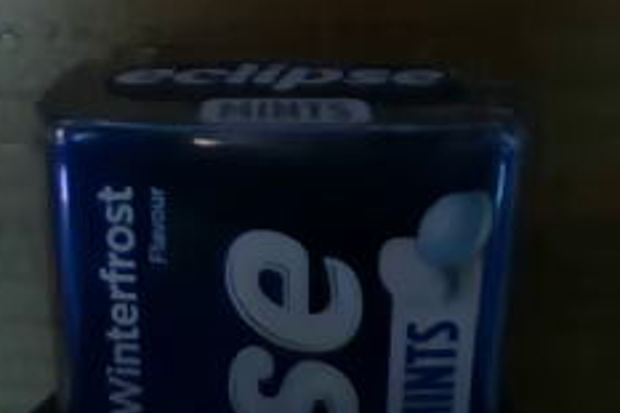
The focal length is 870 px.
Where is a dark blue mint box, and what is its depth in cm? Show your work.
Pixel: (280, 331)
Endpoints: (62, 326), (504, 326)
Size in the image = 504 - 62 = 442 px
True size ≈ 3.6 cm
Depth = focal length · true size / size in the image = 870 · 3.6 / 442 = 7.1 cm
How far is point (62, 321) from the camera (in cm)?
7.1
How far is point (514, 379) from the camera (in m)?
0.099
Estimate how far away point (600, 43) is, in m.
0.089
